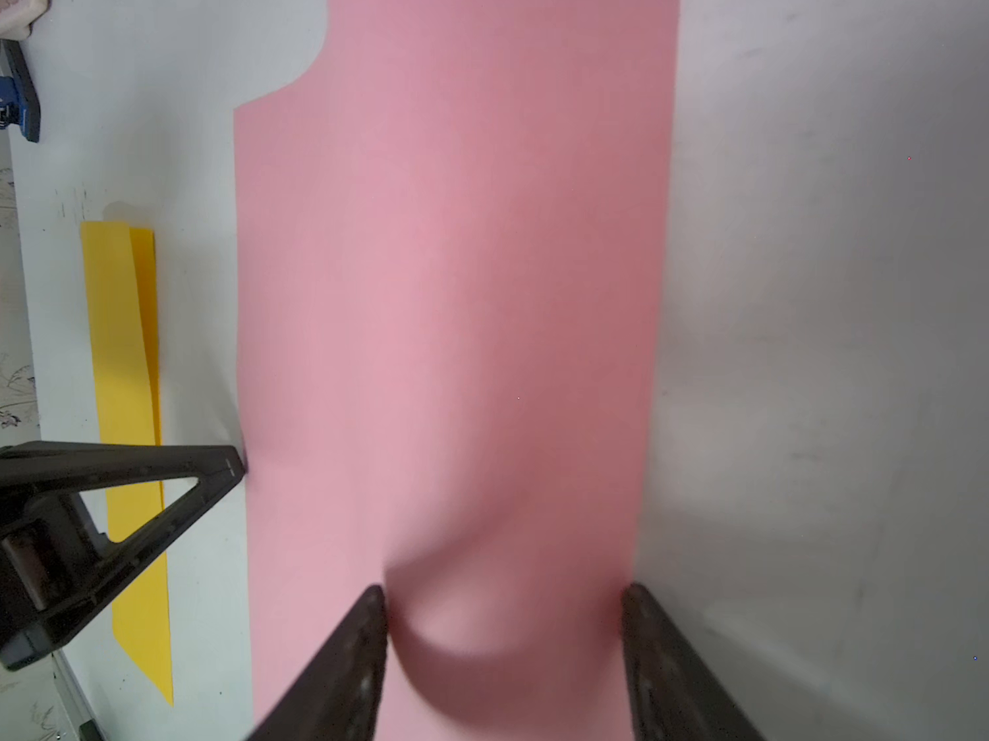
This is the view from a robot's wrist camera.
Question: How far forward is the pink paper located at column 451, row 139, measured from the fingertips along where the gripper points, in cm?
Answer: 3.7 centimetres

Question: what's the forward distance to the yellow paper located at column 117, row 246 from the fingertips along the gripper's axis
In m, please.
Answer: 0.196 metres

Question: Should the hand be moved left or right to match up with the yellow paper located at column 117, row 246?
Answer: Left

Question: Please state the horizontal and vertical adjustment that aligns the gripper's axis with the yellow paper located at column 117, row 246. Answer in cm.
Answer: Left by 22.7 centimetres, up by 2.6 centimetres

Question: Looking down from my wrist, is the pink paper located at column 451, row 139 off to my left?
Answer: Yep

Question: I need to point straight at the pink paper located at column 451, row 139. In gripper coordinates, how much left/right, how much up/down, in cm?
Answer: Left by 1.0 centimetres, up by 8.5 centimetres

